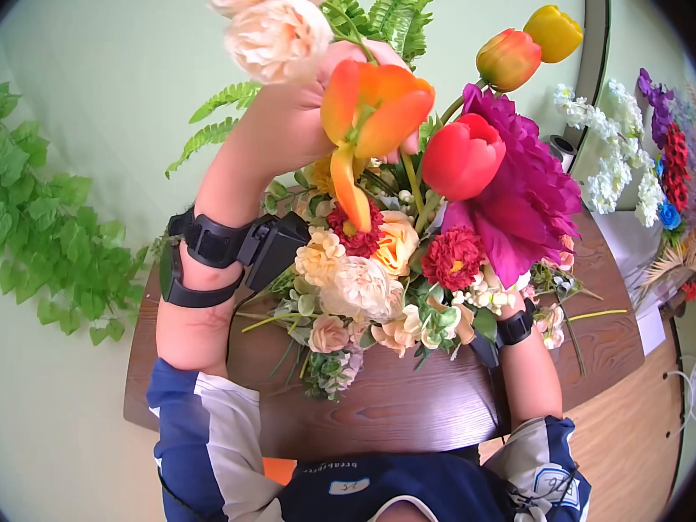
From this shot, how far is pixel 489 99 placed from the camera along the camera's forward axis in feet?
0.48

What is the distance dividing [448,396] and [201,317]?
0.35 meters

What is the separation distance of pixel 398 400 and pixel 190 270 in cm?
33.5

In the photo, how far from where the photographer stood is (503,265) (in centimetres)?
15.9

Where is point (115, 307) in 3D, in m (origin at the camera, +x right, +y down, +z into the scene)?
(-0.689, 0.137, 0.563)

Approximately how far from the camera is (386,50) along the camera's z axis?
3.92 inches

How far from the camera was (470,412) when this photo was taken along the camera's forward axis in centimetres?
33.1

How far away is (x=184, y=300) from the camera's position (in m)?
0.17

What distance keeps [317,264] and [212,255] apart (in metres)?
0.07

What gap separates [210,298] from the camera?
0.19 m

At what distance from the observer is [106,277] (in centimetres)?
49.7

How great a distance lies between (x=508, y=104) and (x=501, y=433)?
42.4 centimetres

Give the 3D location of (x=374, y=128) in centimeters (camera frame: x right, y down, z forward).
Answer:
(1.1, -5.2, 9.6)

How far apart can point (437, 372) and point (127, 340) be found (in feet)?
2.60

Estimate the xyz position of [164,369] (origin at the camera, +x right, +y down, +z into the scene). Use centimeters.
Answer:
(-17.7, 10.5, 20.0)

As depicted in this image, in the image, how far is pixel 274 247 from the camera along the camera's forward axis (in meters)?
0.18

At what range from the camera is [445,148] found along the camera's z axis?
10.6cm
